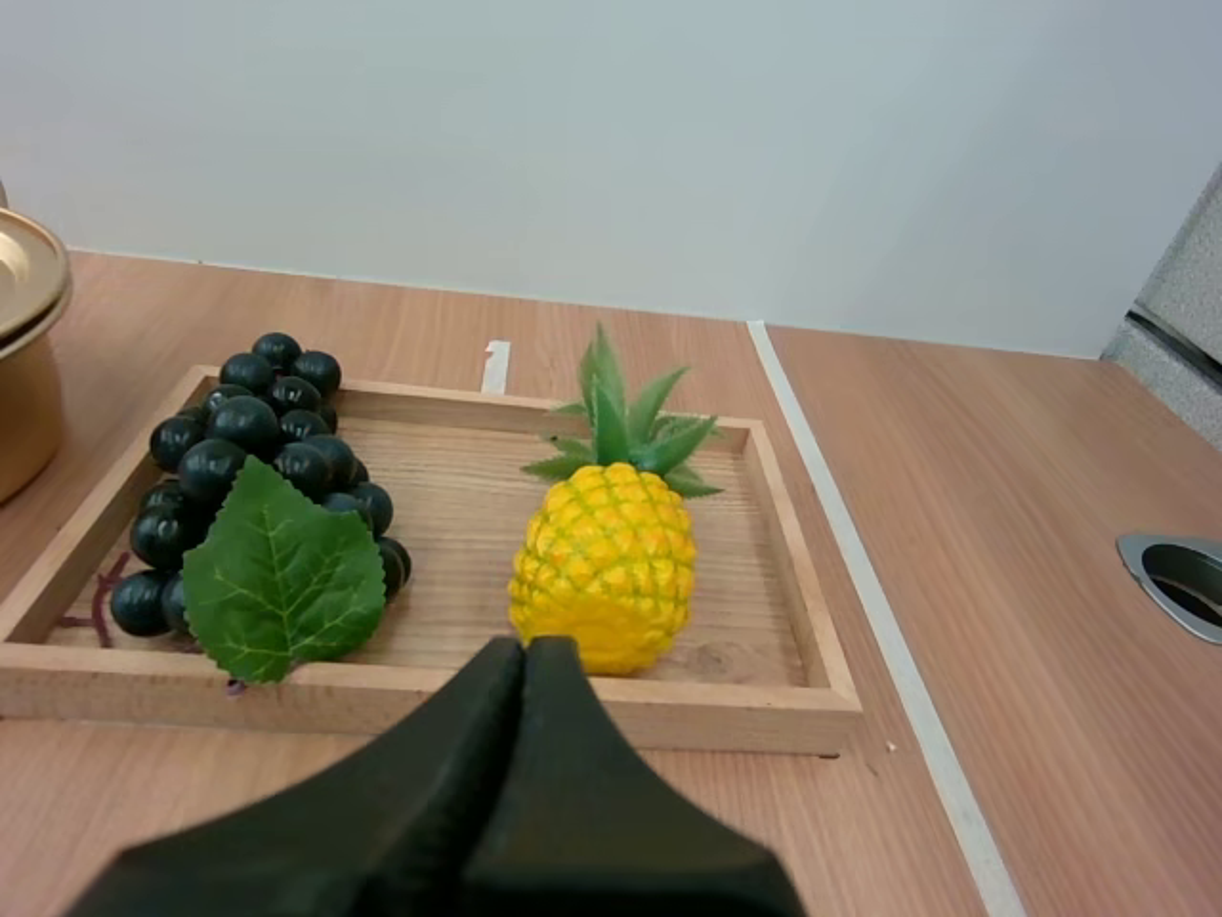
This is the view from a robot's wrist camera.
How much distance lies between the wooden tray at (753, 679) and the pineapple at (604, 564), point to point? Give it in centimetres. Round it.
8
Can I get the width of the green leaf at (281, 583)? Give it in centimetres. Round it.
5
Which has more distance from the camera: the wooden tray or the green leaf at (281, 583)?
wooden tray
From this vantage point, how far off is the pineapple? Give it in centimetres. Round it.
22
